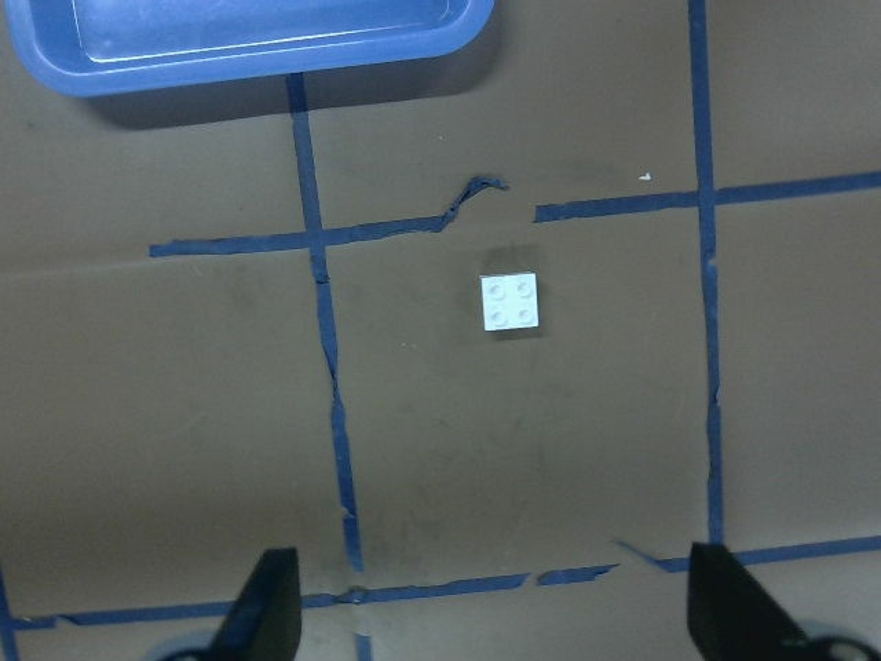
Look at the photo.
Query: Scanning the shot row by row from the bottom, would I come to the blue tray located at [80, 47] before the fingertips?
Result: no
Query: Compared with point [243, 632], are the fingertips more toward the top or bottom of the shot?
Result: top
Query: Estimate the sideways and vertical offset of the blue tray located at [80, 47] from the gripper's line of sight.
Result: 8.8 inches left and 7.8 inches up
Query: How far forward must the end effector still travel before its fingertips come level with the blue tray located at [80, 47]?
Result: 9.1 inches
